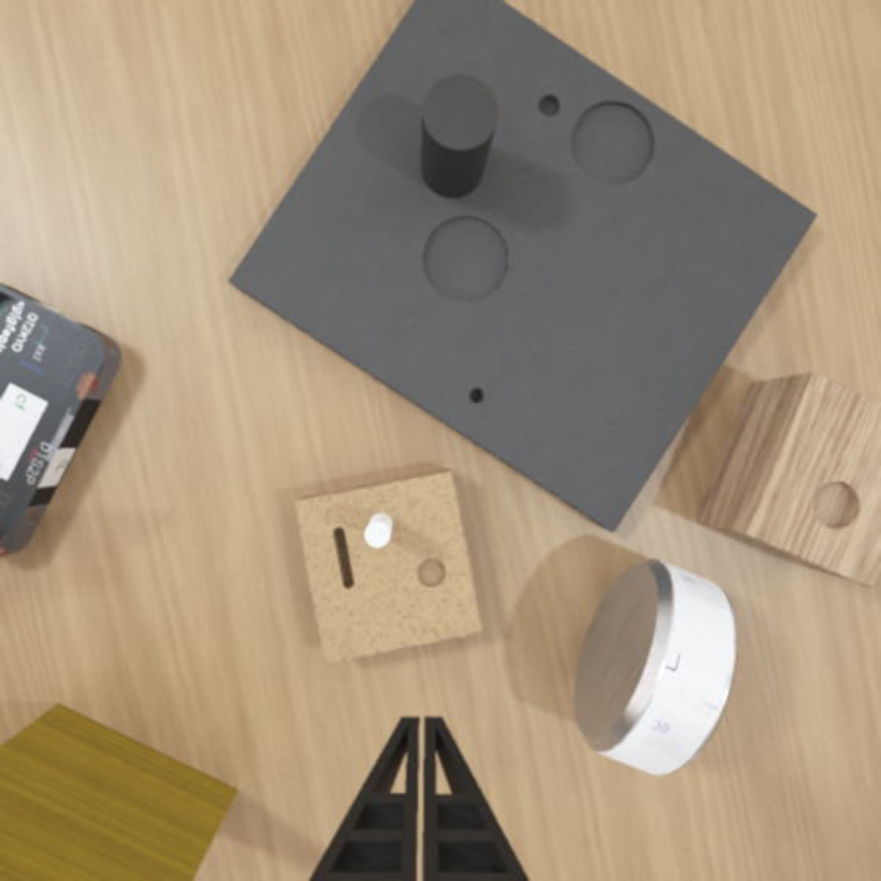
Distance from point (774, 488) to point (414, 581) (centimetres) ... 16.0
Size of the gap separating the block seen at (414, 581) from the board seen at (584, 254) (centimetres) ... 1.7
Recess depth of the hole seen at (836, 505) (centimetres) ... 0.5
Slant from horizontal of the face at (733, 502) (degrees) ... 90
